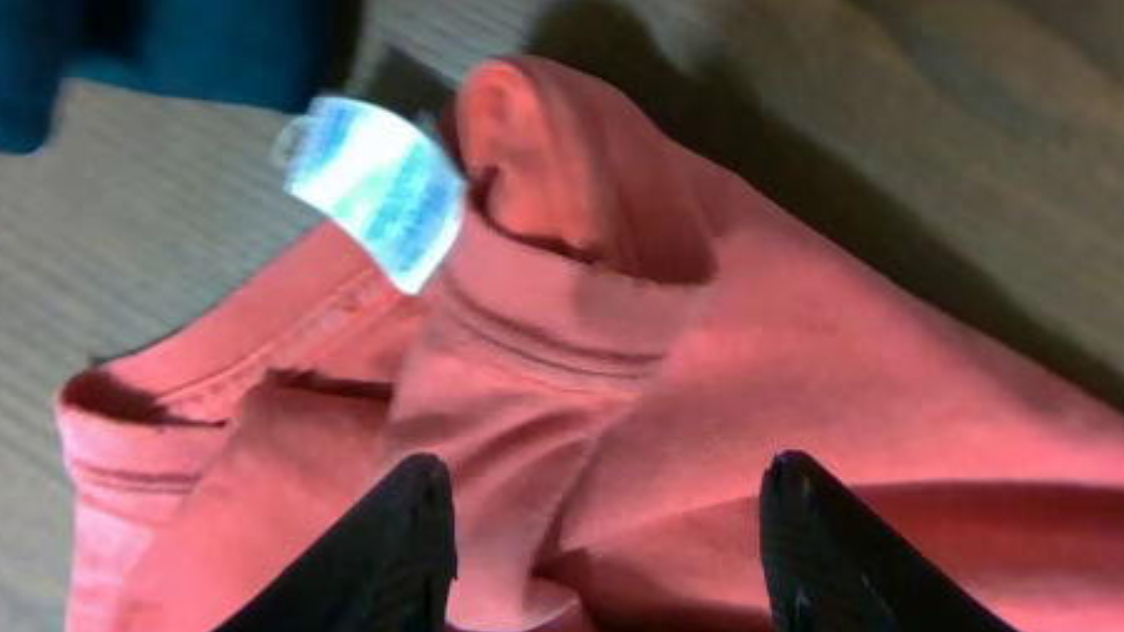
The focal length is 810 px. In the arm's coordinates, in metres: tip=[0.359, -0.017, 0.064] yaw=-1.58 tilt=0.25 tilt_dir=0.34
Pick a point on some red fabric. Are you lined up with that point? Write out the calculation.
Red fabric: at (643, 340)
Where the gripper would land: (623, 358)
Error right in the image ≈ 0.003 m
Error up in the image ≈ 0.003 m
Image right, in the arm's axes = (cos(yaw), sin(yaw)) = (cos(-1.58), sin(-1.58)) = (-0.009, -1.000)
Image up, in the arm's axes = (-sin(yaw), cos(yaw)) = (1.000, -0.009)
Move = error right · image right + error up · image up = 0.003 · (-0.009, -1.000) + 0.003 · (1.000, -0.009) = (0.003, -0.003) m
Target = tip + move = (0.359, -0.017) + (0.003, -0.003) = (0.362, -0.020) m
Distance to move = √(0.003² + (-0.003)²) = 0.004 m
Lined up (within 0.02 m)? 0.004 < 0.02, so yes
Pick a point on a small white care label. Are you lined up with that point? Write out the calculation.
Small white care label: at (370, 173)
Where the gripper would land: (623, 358)
Error right in the image ≈ -0.051 m
Error up in the image ≈ 0.026 m
Image right, in the arm's axes = (cos(yaw), sin(yaw)) = (cos(-1.58), sin(-1.58)) = (-0.009, -1.000)
Image up, in the arm's axes = (-sin(yaw), cos(yaw)) = (1.000, -0.009)
Move = error right · image right + error up · image up = -0.051 · (-0.009, -1.000) + 0.026 · (1.000, -0.009) = (0.026, 0.051) m
Target = tip + move = (0.359, -0.017) + (0.026, 0.051) = (0.385, 0.034) m
Distance to move = √(0.026² + 0.051²) = 0.057 m
Lined up (within 0.02 m)? 0.057 ≥ 0.02, so no
